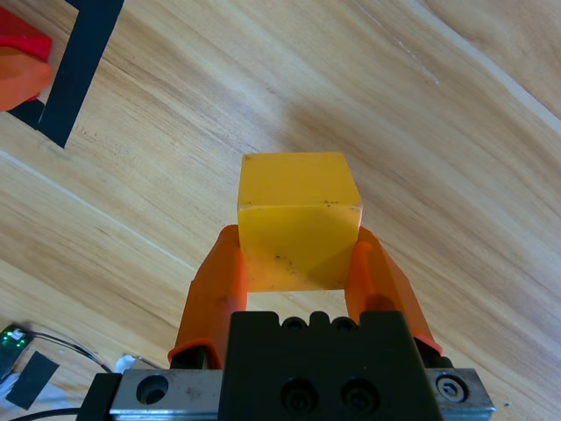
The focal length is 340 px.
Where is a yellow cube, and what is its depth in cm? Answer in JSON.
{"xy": [299, 199], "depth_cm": 11.8}
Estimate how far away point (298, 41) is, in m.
0.188
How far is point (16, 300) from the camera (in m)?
0.288
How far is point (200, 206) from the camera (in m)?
0.236
